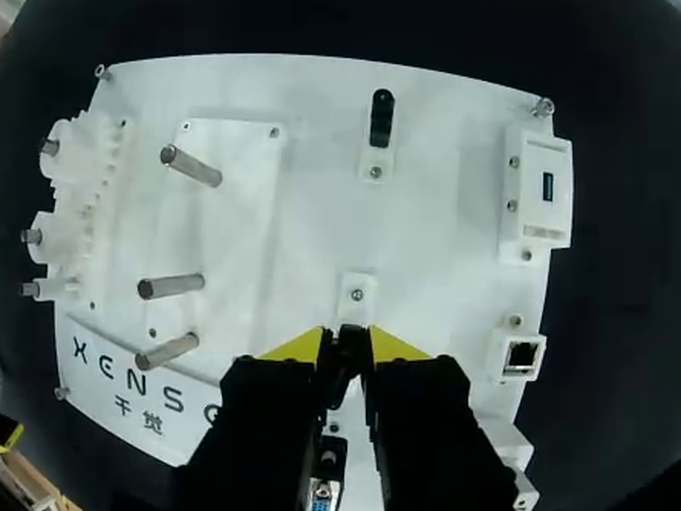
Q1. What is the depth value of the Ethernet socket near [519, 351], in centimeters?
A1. 12.3 centimeters

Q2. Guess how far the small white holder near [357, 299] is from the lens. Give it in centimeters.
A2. 14.1 centimeters

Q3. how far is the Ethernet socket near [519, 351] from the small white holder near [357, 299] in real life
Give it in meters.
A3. 0.077 meters

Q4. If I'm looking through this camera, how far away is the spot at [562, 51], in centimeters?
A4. 13.3 centimeters

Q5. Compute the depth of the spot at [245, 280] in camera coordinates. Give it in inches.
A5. 5.7 inches

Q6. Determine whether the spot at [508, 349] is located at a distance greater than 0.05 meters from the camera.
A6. yes

